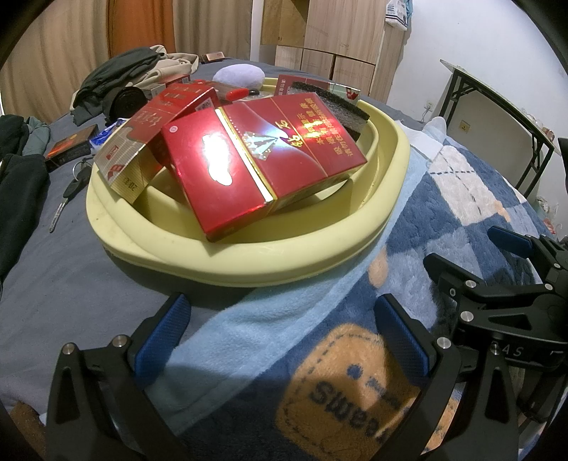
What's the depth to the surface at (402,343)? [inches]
2.8

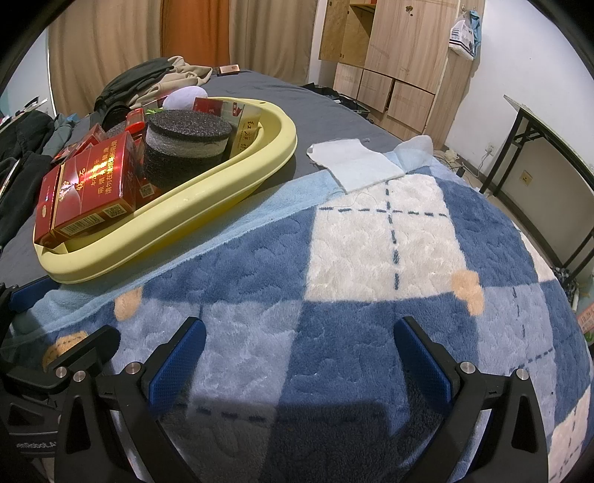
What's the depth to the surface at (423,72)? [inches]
43.0

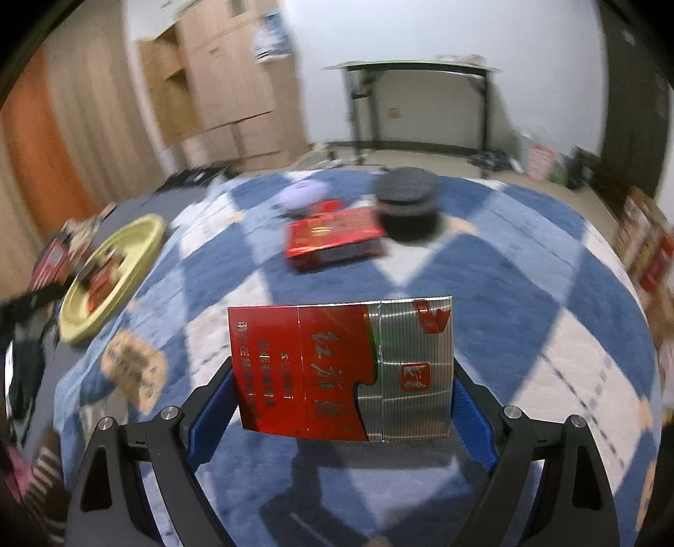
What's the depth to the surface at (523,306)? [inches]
7.4

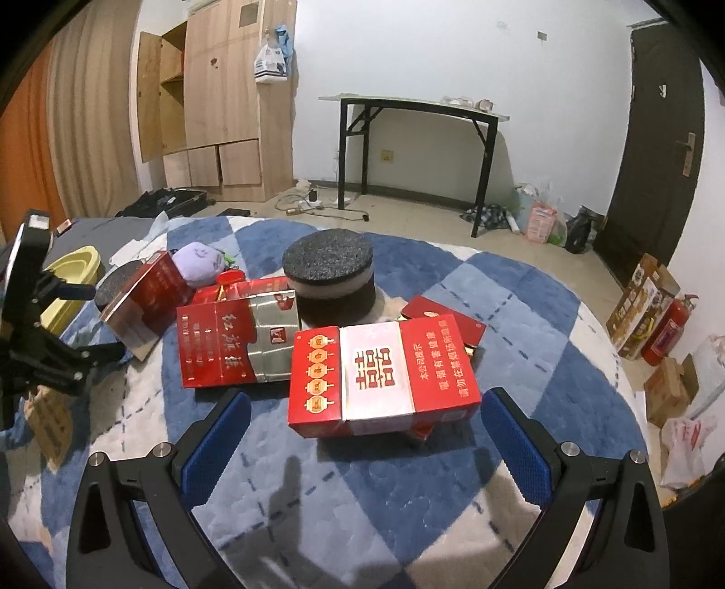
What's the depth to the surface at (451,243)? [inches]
63.1

